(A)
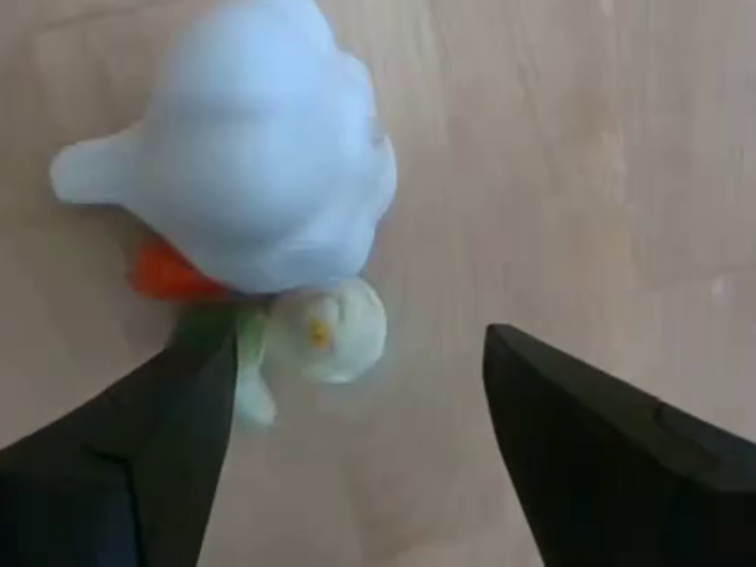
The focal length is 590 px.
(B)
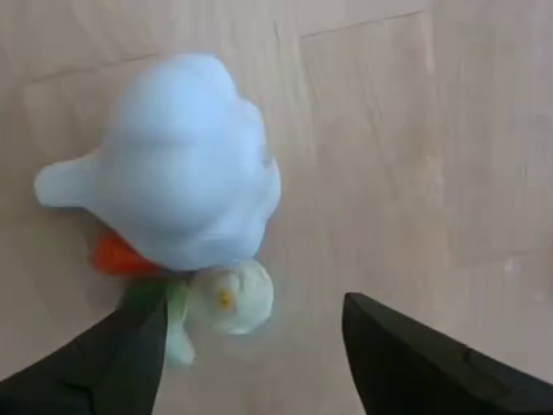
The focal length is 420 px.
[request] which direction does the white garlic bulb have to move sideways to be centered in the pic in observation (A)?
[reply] right
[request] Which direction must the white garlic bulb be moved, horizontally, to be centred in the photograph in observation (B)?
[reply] right
